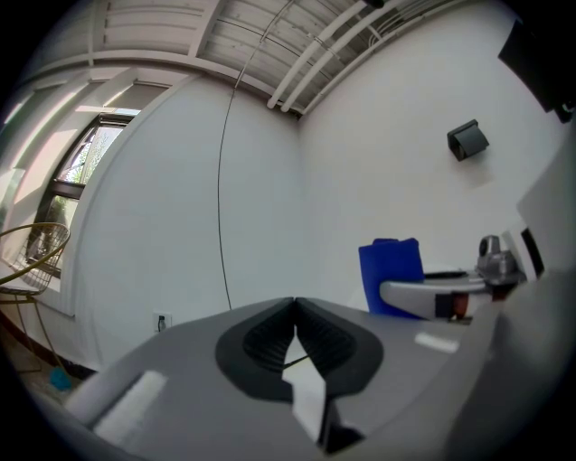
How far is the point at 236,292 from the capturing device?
2.101 feet

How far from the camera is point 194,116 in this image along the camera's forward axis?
0.766 m

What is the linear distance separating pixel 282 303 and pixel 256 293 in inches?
26.83

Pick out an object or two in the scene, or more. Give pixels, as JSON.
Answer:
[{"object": "blue cloth", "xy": [390, 270]}]

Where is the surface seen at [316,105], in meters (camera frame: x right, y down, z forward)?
(0.366, -1.605, 1.360)

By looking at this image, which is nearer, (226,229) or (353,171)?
(226,229)

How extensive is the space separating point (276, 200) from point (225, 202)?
36.2cm

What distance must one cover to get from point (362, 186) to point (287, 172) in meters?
0.642

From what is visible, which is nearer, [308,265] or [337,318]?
[337,318]

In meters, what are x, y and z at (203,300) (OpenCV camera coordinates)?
(-0.397, 0.331, 0.545)

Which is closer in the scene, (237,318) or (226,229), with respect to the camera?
(237,318)

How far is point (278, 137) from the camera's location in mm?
1241

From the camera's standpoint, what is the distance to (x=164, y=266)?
49.1 centimetres

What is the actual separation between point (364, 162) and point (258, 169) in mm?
764

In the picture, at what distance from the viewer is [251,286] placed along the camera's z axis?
2.278ft

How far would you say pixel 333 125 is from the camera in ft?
3.561

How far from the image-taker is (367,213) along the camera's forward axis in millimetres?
738

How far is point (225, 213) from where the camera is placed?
73.3 centimetres
